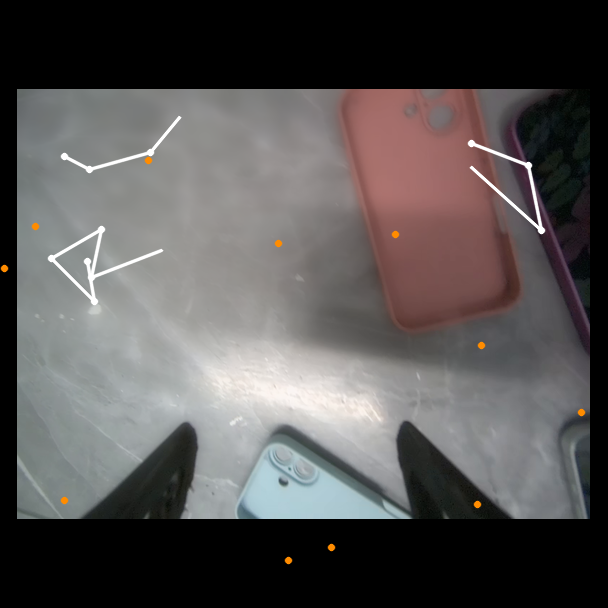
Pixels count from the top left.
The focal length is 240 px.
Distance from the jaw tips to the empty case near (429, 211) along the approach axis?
Estimated 98 mm.
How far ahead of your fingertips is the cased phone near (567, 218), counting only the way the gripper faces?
76 mm forward.
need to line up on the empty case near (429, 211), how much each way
Approximately 89 mm right and 64 mm up.
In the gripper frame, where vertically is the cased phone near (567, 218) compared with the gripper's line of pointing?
A correction of 64 mm up.
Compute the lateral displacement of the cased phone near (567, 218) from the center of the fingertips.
It's 156 mm right.
